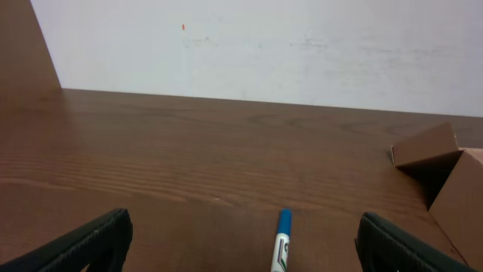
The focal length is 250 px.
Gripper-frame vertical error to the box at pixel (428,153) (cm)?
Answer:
The up/down move of the end effector in its own frame that lines it up with the box at pixel (428,153) is 9.2 centimetres down.
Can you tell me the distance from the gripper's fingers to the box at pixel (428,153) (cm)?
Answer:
The Euclidean distance from the gripper fingertips to the box is 34.1 centimetres.
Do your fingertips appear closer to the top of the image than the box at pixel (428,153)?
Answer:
No.
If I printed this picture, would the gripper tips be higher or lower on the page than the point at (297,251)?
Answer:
In the picture, the gripper tips appear higher than the point at (297,251).
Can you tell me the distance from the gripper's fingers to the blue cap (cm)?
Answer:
The Euclidean distance from the gripper fingertips to the blue cap is 22.6 centimetres.
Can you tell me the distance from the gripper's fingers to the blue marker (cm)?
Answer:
The Euclidean distance from the gripper fingertips to the blue marker is 19.4 centimetres.
